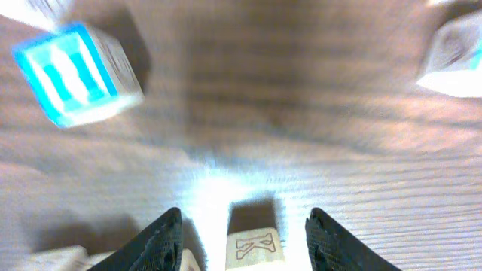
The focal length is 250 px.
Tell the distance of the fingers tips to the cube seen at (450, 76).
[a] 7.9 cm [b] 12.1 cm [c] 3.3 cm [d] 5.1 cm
b
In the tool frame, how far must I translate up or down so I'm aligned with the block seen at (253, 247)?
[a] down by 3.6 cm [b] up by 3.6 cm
a
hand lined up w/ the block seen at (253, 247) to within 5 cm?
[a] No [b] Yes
b
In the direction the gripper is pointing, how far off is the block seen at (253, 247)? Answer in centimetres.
1.8 cm
